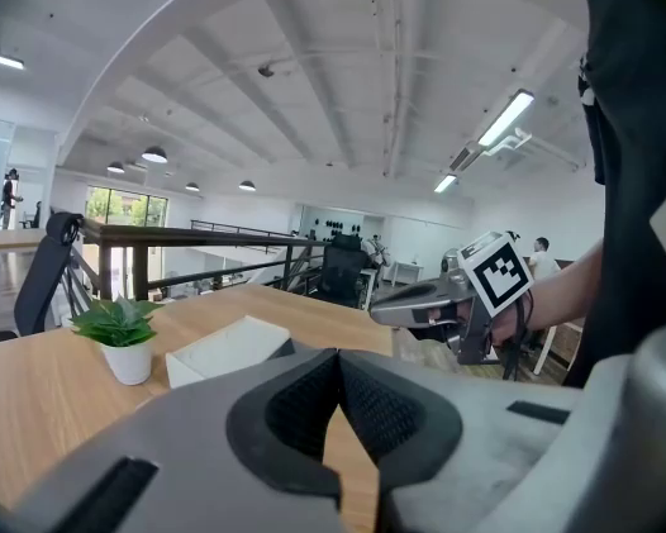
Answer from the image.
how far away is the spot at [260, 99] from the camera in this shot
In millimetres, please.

2922

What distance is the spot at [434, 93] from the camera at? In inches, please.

80.3

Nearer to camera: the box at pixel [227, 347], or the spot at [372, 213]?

box at pixel [227, 347]

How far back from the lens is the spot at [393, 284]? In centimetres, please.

561.5

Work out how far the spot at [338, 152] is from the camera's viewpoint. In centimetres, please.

485.1

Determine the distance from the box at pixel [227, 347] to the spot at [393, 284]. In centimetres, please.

564.6

